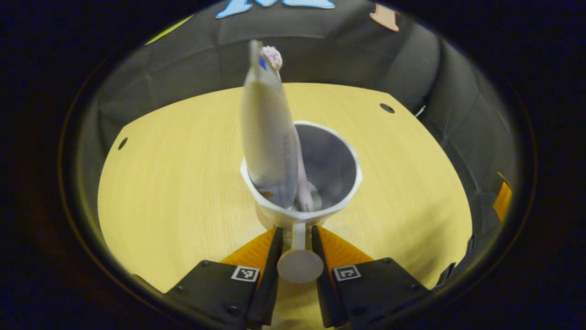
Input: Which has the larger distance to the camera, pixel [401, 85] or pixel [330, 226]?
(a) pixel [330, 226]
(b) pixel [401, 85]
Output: b
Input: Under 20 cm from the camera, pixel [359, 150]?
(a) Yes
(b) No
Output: b
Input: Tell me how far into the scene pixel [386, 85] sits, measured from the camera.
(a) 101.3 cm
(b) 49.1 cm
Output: b
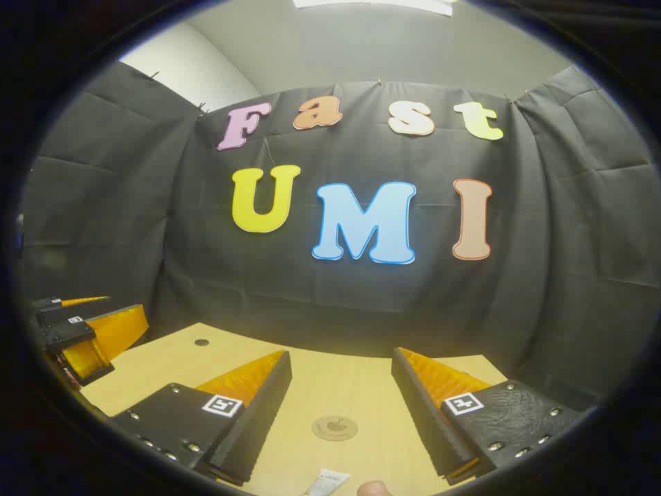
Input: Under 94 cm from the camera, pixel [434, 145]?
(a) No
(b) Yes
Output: b
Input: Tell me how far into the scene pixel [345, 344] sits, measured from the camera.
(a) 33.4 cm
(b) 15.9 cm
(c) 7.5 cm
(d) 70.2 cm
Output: d
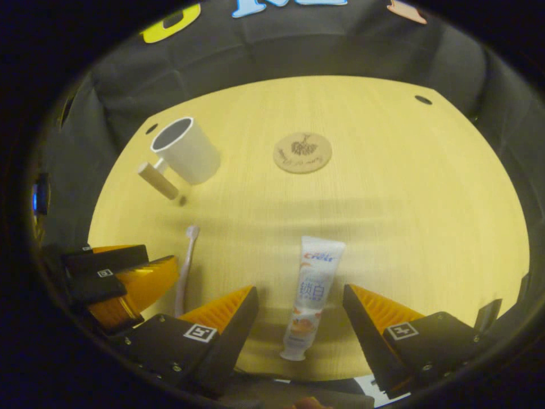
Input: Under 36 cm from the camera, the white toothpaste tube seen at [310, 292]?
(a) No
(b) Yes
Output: b
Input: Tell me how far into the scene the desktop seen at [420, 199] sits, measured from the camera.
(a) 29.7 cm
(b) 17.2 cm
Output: b
